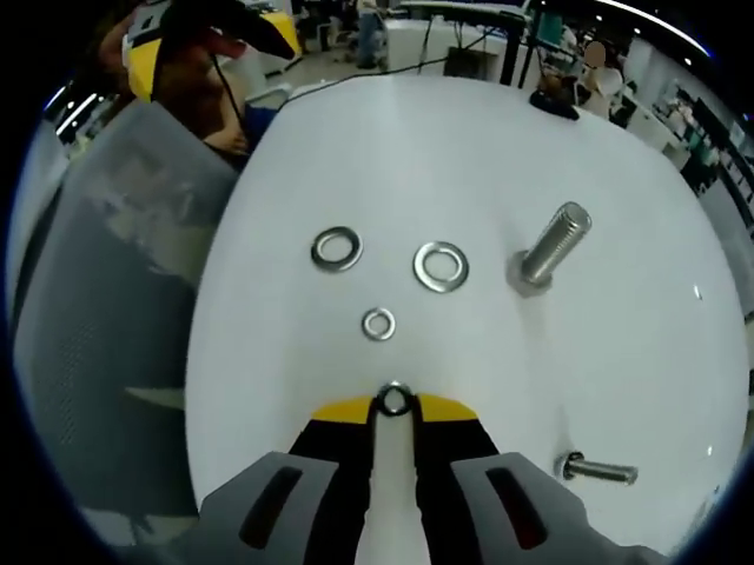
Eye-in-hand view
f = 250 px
### More than 50 millimeters wide: is that true of the small washer at pixel x=344, y=264? Write 1 for yes and 0 for no.
0

### Tell me how far it is between the small washer at pixel x=344, y=264 and the small grey steel bolt at pixel x=530, y=267. Measure in millimetres.
116 millimeters

### Which has the larger distance to the camera, the small washer at pixel x=344, y=264 or the small grey steel bolt at pixel x=530, y=267?
The small washer

